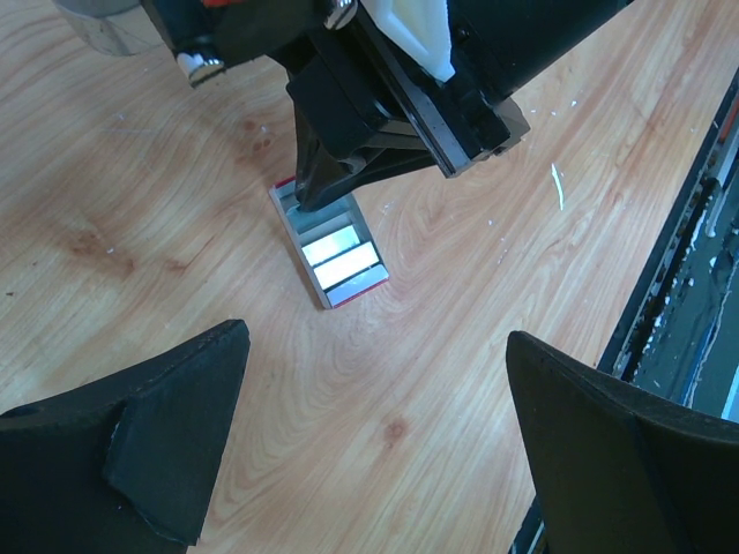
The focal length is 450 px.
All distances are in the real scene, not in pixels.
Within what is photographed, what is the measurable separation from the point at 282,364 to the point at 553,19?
17.8 cm

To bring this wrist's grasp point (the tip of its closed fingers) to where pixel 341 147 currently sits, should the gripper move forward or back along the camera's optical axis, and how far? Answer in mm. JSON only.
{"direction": "back", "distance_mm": 46}

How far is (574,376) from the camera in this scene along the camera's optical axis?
101 millimetres

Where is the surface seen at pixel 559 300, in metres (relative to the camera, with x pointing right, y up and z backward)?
(0.129, -0.014, -0.317)

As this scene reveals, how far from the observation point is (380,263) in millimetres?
242

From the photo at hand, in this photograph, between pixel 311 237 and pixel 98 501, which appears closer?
pixel 98 501

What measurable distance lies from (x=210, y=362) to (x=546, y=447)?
89 mm

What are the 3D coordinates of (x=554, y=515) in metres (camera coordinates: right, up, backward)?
(0.042, -0.056, -0.106)

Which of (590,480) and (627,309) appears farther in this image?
(627,309)

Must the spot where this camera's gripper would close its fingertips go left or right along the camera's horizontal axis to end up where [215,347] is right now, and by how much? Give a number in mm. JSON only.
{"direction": "left", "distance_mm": 43}

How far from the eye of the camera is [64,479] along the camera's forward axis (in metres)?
0.07

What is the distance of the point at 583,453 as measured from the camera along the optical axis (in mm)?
92

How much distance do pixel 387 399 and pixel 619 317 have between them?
21.1 cm

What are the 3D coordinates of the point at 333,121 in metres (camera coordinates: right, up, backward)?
(-0.010, 0.036, -0.101)

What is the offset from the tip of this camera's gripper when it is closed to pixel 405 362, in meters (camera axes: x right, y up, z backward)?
(0.017, -0.028, -0.105)

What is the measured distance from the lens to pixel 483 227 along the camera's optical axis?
0.949 ft

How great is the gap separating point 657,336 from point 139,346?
0.38 m

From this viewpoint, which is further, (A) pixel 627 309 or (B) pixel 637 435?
(A) pixel 627 309

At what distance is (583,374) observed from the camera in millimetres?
102

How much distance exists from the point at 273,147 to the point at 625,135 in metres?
0.30

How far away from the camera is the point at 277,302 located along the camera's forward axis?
223 millimetres

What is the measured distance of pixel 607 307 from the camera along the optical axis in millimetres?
341

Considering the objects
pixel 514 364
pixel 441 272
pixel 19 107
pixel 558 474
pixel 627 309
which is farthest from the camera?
pixel 627 309

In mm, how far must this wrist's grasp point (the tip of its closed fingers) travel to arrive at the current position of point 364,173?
75

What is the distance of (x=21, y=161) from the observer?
0.586ft

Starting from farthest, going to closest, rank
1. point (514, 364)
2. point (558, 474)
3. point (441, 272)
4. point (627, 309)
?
point (627, 309) > point (441, 272) > point (514, 364) > point (558, 474)

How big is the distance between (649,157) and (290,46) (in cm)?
37.9
